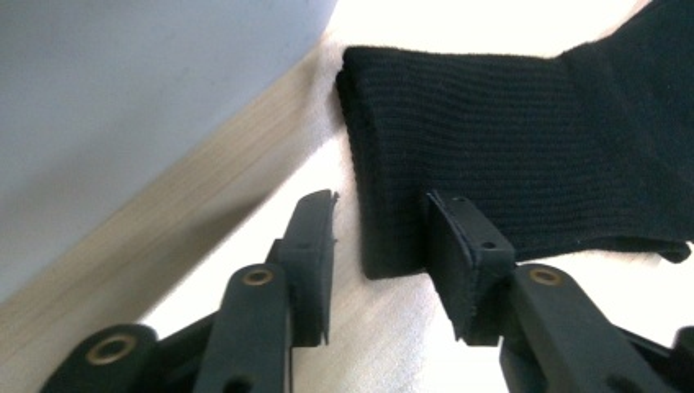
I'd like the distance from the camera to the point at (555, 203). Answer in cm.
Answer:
around 11.1 centimetres
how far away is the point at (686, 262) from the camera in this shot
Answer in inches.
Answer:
around 5.6 inches
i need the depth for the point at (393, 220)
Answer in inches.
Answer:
around 3.7 inches
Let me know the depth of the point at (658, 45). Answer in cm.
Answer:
around 15.3 centimetres
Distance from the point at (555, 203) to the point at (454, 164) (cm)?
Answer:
around 3.7 centimetres
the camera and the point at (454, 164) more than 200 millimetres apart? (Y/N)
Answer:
N
